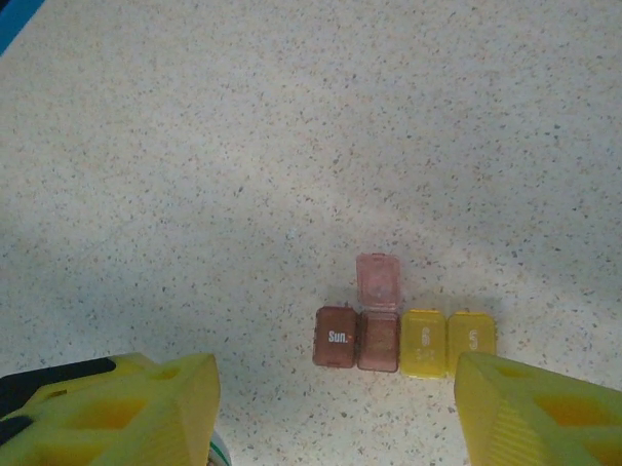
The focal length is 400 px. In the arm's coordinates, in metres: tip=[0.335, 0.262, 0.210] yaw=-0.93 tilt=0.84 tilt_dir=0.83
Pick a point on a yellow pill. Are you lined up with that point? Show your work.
Yellow pill: pixel (423, 357)
Spot straight below the gripper: (393, 374)
Offset right in the picture ≈ 0.019 m
Offset up in the picture ≈ 0.009 m
Picture right, in the arm's axes = (cos(yaw), sin(yaw)) = (cos(-0.93), sin(-0.93)) = (0.598, -0.802)
Picture up, in the arm's axes = (-sin(yaw), cos(yaw)) = (0.802, 0.598)
Move = offset right * picture right + offset up * picture up = 0.019 * (0.598, -0.802) + 0.009 * (0.802, 0.598) = (0.019, -0.010) m
Target = tip + move = (0.335, 0.262) + (0.019, -0.010) = (0.354, 0.252) m
Distance to move = sqrt(0.019^2 + (-0.010)^2) = 0.021 m
Lined up (within 0.02 m)? 0.021 >= 0.02, so no
